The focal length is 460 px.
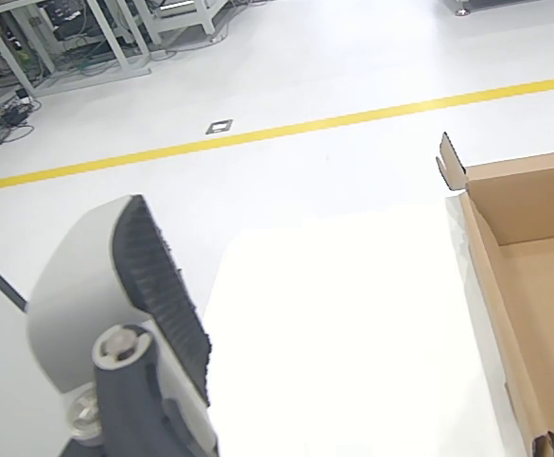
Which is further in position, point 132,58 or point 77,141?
point 132,58

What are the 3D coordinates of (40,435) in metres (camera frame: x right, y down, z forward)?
(-0.265, 0.233, 0.563)

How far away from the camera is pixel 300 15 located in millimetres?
3494

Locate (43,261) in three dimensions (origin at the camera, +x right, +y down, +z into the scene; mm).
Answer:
(-898, 128, 1956)

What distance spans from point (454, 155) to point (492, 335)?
174 mm

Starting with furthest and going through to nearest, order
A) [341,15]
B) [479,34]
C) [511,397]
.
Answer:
1. [341,15]
2. [479,34]
3. [511,397]

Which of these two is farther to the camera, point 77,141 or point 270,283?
point 77,141

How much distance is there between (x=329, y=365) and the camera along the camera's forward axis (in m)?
0.353

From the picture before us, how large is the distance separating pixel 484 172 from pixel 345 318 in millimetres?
178

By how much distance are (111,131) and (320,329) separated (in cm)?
267.6

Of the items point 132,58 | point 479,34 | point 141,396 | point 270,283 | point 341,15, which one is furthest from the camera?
point 132,58

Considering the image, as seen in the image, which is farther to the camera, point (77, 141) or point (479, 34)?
point (77, 141)

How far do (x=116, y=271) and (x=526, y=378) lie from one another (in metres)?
0.217

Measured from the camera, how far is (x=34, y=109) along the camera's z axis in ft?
11.315

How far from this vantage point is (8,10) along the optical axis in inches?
144.60

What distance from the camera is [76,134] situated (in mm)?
2888

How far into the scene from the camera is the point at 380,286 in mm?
394

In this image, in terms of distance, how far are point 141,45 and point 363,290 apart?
368.1 cm

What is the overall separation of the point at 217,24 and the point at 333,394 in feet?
13.106

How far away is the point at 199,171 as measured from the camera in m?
2.131

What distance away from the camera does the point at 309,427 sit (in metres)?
0.321

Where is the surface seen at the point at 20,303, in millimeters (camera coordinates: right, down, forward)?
(-306, 90, 611)

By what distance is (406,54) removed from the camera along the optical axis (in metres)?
2.449
